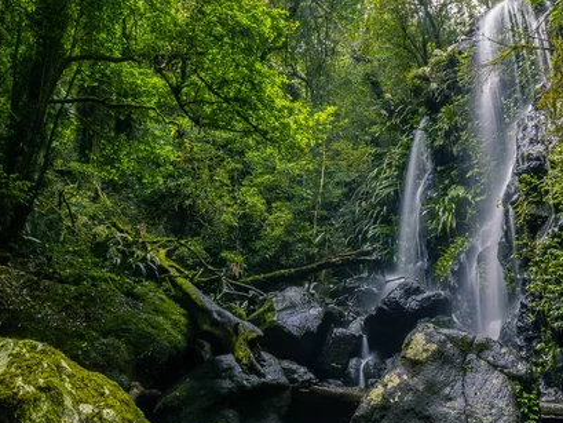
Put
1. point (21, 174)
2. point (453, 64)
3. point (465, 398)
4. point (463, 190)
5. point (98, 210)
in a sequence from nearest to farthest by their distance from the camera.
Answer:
point (465, 398) → point (21, 174) → point (98, 210) → point (463, 190) → point (453, 64)

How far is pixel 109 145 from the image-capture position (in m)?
8.14

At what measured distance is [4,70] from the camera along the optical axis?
6262 millimetres

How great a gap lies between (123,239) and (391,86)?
1188 centimetres

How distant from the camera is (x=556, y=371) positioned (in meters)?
6.73

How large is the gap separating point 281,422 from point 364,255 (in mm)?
5246

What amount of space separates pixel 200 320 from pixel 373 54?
13.0 m

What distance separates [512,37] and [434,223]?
214 inches

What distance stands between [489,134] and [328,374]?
757 centimetres

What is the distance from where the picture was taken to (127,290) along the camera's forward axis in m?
7.00

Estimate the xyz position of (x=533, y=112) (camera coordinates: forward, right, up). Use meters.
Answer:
(10.03, 5.55, 2.18)

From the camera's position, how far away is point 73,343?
5.79 meters

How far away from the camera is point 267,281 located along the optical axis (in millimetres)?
12337

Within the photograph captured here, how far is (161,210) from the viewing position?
512 inches

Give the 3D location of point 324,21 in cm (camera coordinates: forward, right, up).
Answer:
(1703, 156, 677)

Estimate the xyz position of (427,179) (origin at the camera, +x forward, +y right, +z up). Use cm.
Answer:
(1381, 437, 94)

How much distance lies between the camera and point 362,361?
948 centimetres

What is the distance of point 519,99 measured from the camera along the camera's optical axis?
38.5 feet

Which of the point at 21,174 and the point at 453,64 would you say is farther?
the point at 453,64

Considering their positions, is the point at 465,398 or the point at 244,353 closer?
the point at 465,398

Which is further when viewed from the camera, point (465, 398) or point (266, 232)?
point (266, 232)

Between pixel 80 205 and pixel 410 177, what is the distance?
9468 millimetres

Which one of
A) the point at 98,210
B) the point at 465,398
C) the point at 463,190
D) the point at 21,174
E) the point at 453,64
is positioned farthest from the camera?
the point at 453,64
